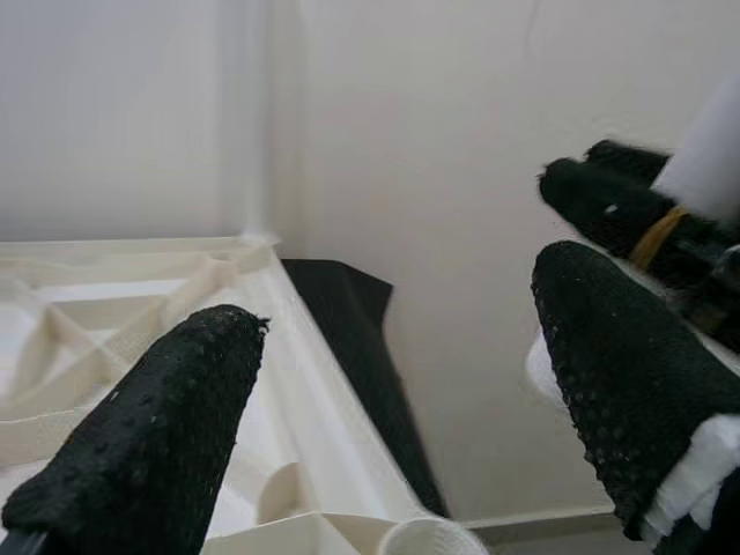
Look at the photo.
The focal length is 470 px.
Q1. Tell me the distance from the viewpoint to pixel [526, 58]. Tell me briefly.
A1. Looks like 70.2 centimeters.

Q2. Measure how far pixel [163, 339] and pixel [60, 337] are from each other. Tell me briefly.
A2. That's roughly 40.4 centimeters.

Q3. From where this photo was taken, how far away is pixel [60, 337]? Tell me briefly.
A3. That's 40.8 centimeters.

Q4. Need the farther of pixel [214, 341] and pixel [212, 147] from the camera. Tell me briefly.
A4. Probably pixel [212, 147].

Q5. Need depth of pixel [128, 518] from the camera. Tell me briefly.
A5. Somewhere near 5.7 centimeters.

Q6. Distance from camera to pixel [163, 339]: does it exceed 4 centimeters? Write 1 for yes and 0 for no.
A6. 1

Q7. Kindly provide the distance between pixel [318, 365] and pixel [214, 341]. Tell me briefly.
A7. Roughly 33.3 centimeters.

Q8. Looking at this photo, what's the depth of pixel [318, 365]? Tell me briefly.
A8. Roughly 40.6 centimeters.

